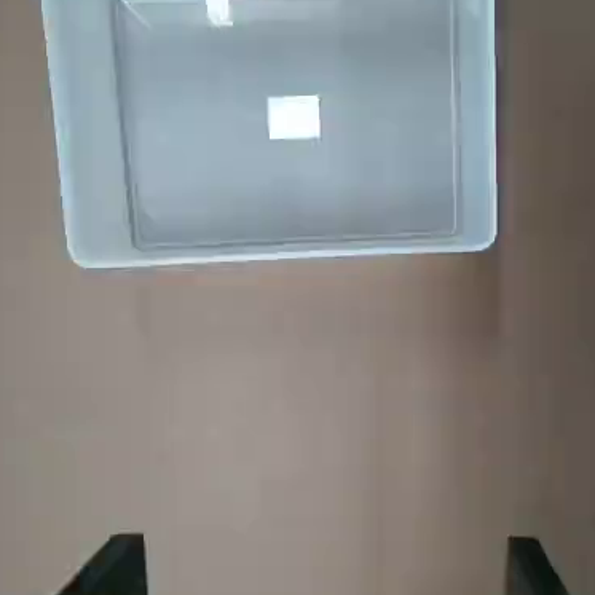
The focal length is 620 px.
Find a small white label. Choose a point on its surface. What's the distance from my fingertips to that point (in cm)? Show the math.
Where the fingertips would meet: pixel (330, 546), depth ≈ 15.6 cm
Small white label: pixel (294, 117), depth ≈ 54.7 cm
Ahead = object depth - fingertip depth = 54.7 - 15.6 = 39.1 cm
Right of the fingertips ≈ -5.3 cm
Down from the fingertips ≈ -25.3 cm
Straight-line distance = sqrt(ahead^2 + right^2 + down^2) = sqrt(39.1^2 + (-5.3)^2 + (-25.3)^2) = 46.9 cm
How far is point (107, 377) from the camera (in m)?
0.577
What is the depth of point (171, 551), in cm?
60.0
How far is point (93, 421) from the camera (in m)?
0.583
